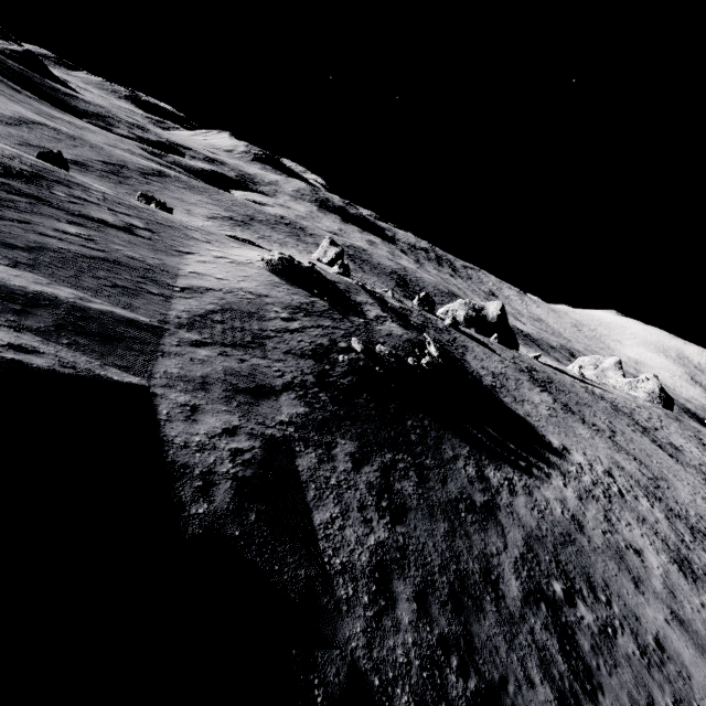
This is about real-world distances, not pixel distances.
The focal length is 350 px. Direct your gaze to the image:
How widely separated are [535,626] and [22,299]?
15.0 metres

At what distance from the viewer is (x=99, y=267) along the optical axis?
12562mm

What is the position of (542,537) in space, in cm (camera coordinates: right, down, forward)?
(714, 698, 1333)

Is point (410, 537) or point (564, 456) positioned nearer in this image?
point (410, 537)

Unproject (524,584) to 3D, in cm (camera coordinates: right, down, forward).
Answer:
(509, 686, 1048)

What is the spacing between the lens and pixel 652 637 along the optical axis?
11234 mm

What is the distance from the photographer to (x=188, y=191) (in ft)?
225

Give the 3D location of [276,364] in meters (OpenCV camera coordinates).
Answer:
(-3.03, 0.46, 13.96)

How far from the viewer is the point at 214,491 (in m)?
6.71

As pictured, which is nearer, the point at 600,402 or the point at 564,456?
the point at 564,456

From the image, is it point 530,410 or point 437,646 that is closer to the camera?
point 437,646

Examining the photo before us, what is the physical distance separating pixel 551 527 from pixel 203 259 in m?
20.5

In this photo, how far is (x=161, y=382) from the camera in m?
9.14

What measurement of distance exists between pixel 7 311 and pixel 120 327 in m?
2.65

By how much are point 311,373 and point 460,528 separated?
25.7ft

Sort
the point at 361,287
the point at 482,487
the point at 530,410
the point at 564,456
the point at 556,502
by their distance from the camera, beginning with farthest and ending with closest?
1. the point at 361,287
2. the point at 530,410
3. the point at 564,456
4. the point at 556,502
5. the point at 482,487

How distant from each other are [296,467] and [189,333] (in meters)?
6.41

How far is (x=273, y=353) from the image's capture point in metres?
14.5

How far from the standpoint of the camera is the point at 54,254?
11.6 m

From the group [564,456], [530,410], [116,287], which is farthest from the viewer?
[530,410]

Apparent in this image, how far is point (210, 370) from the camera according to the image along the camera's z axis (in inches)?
431

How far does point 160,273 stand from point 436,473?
46.0ft

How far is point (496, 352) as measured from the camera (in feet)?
138
